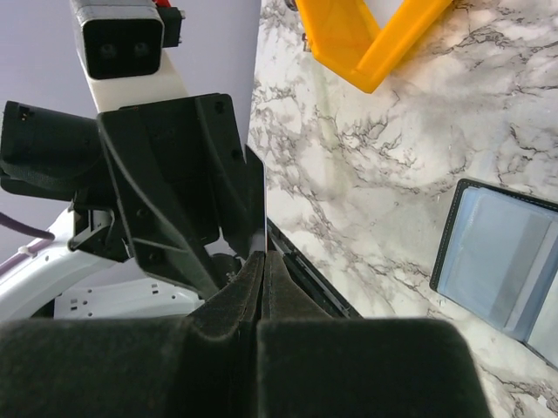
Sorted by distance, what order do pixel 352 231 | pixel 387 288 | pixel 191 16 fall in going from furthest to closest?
pixel 191 16 > pixel 352 231 > pixel 387 288

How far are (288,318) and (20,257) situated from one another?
389 millimetres

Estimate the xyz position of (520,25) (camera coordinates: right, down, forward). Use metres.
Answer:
(0.168, -0.130, 0.237)

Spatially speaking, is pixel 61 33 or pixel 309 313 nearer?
pixel 309 313

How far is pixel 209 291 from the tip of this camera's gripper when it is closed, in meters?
0.044

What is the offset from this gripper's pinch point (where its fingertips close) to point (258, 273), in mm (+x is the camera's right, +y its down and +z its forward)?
(-1, 1, -37)

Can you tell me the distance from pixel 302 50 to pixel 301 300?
19.34 inches

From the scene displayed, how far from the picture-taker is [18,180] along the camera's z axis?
0.253 meters

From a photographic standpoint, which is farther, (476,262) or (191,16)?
(191,16)

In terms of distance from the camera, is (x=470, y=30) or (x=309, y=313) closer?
(x=309, y=313)

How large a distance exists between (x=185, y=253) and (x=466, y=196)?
0.221 metres

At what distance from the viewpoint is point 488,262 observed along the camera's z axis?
25.7cm

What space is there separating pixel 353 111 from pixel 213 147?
0.250 meters

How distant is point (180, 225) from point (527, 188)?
23.7 centimetres

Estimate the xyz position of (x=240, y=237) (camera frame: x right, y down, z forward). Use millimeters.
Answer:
(-25, 16, 208)

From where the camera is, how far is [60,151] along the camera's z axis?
0.806ft

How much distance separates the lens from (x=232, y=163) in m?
0.206

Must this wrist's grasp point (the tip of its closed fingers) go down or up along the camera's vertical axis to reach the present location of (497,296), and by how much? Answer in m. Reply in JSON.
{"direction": "down", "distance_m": 0.044}

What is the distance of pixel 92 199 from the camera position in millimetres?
288

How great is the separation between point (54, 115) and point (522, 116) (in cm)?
33.9

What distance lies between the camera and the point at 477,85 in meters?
0.268

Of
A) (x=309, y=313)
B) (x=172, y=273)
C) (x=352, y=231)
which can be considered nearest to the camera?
(x=309, y=313)

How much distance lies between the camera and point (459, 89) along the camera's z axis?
11.11 inches

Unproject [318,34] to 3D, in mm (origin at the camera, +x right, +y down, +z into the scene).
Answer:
(37, -175, 337)

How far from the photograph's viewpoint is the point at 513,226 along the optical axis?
237mm

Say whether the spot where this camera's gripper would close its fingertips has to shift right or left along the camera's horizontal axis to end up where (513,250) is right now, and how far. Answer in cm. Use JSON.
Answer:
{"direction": "right", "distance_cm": 17.0}

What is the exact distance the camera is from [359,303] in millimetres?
416
